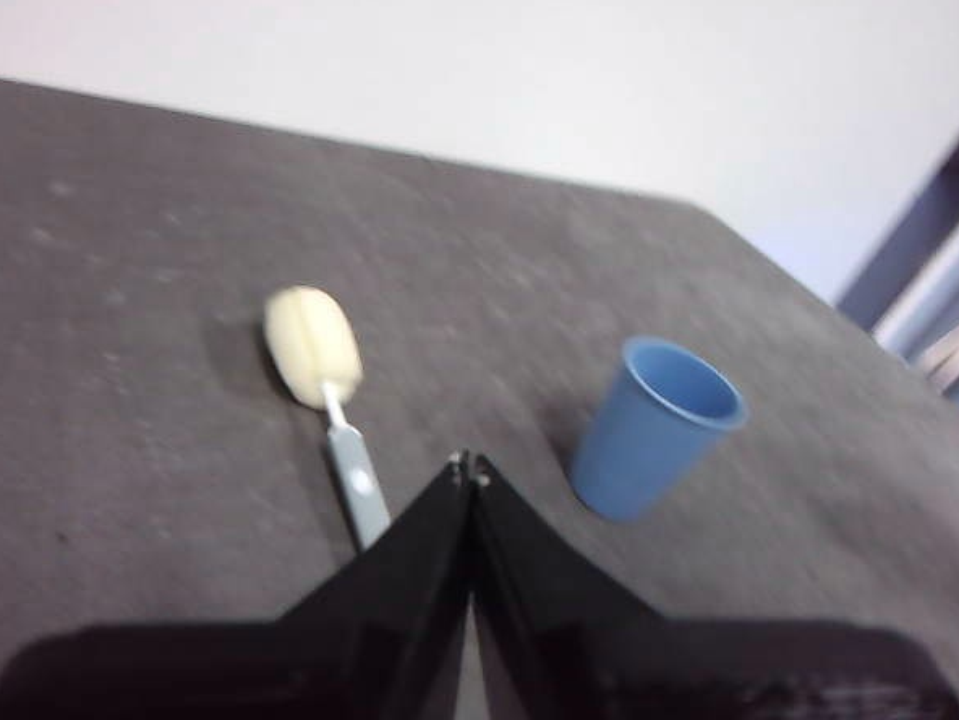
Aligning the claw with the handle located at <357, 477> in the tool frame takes 0.06 m to the left and 0.15 m down.
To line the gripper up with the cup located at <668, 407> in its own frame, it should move 0.12 m to the right and 0.12 m down.
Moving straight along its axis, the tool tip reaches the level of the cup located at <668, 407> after 0.28 m.
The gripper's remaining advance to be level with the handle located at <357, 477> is 0.24 m.
